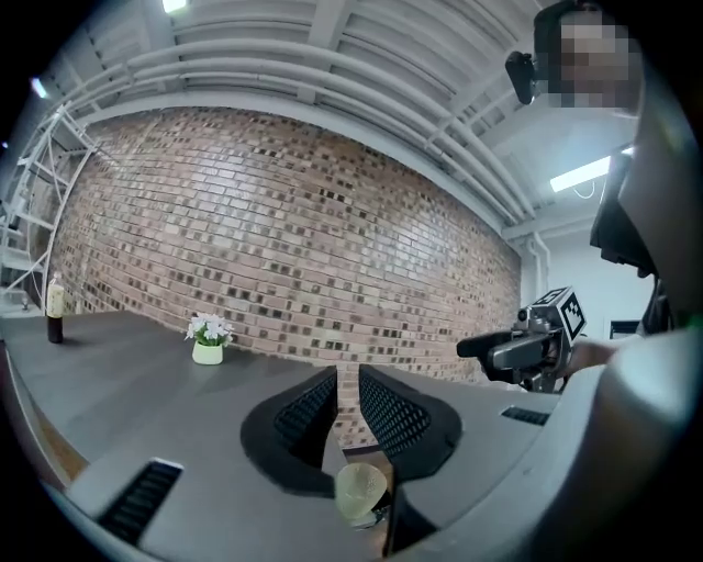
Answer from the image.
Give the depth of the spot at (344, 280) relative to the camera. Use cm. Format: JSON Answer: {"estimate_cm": 97.9}
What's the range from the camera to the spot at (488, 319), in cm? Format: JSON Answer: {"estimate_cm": 152.8}
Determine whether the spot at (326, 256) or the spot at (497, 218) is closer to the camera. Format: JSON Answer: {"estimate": "spot at (326, 256)"}
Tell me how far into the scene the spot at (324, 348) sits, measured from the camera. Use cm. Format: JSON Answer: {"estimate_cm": 90.4}
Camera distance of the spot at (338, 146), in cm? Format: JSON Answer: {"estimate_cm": 104.8}
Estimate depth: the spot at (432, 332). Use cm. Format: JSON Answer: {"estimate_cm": 119.5}
